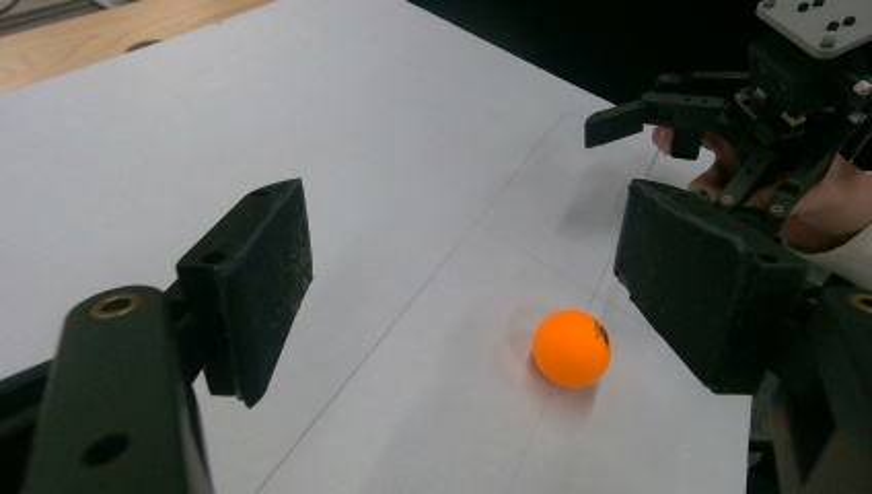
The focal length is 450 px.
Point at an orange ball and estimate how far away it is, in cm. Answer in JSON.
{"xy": [570, 342], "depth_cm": 22.3}
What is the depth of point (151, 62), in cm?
34.6
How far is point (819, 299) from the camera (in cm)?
7.2
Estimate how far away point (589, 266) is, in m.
0.311
